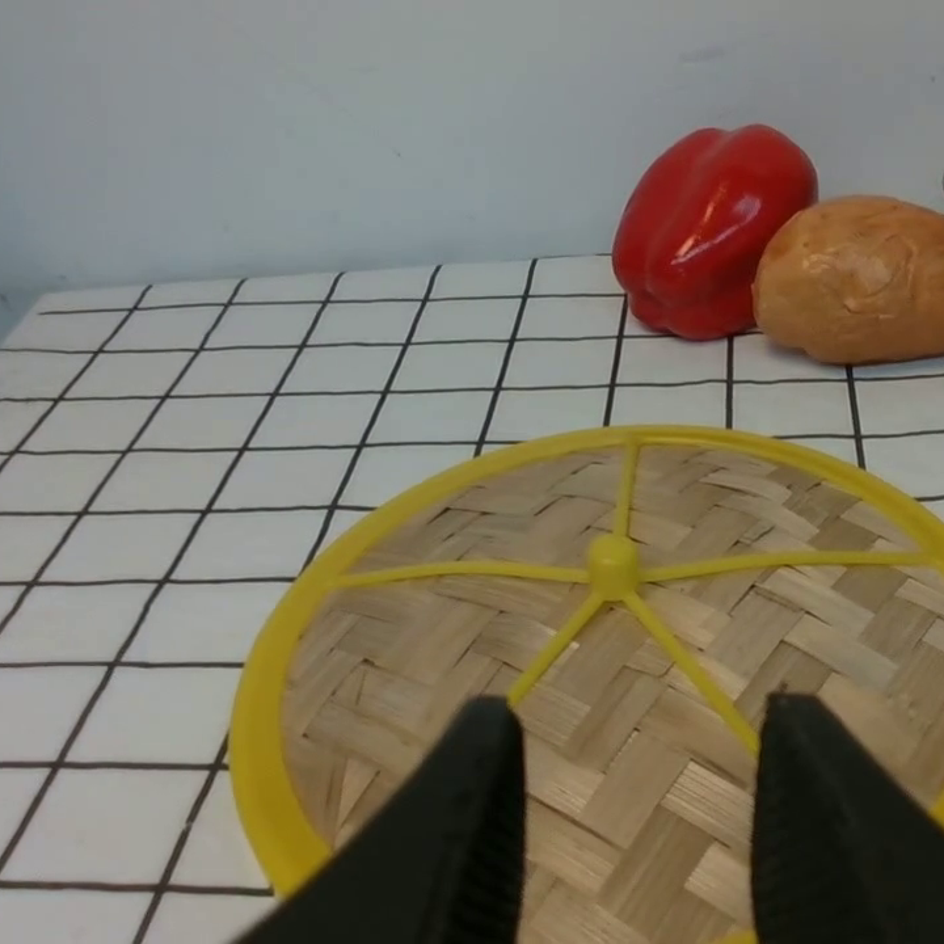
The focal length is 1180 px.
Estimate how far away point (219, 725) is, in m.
0.334
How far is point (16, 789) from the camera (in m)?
0.319
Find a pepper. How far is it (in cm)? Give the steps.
Location: (724, 185)
Edges: (657, 331), (759, 124)
Size in pixels = √((759 − 657)² + (331 − 124)²) = 231 px
True size ≈ 9.1 cm
Depth = focal length × true size / size in pixels = 1180 × 9.1 / 231 = 46.5 cm
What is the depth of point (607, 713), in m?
0.310
